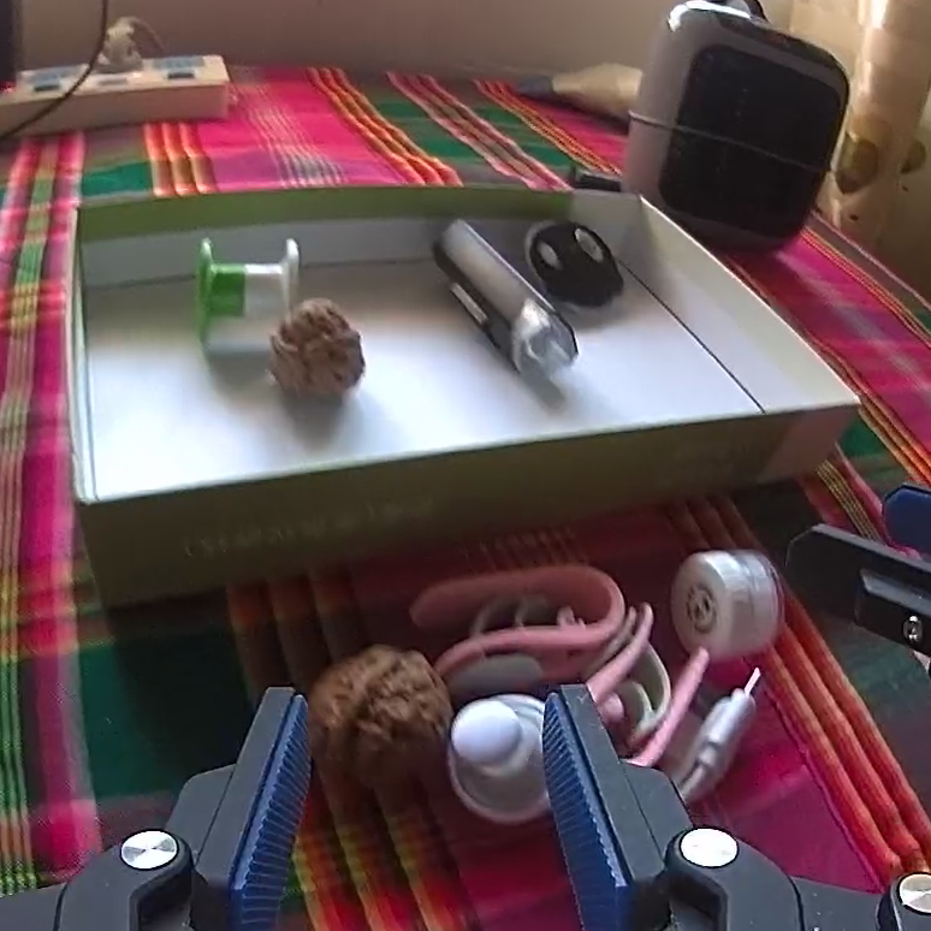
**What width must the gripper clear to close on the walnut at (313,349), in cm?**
2.6 centimeters wide.

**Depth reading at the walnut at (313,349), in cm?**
Approximately 19.8 centimeters.

